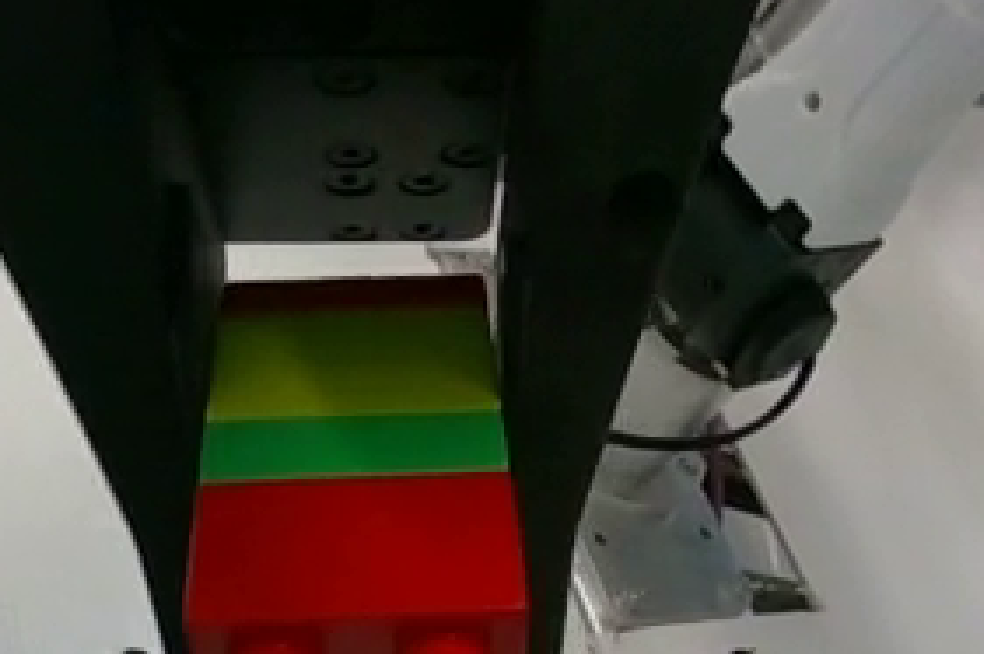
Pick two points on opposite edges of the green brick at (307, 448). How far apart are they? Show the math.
Real size: about 3.1 cm
Endpoints: (203, 453), (501, 440)
Size in pixels = sqrt((501 - 203)^2 + (453 - 440)^2) = 298 px
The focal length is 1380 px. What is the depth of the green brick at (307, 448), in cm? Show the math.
Depth = focal length * real size / size in pixels = 1380 * 3.1 / 298 = 14.4 cm
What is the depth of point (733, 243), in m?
0.494
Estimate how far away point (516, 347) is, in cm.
15.0
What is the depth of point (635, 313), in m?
0.147
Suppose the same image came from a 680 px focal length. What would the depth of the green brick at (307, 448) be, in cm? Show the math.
Depth = focal length * real size / size in pixels = 680 * 3.1 / 298 = 7.1 cm
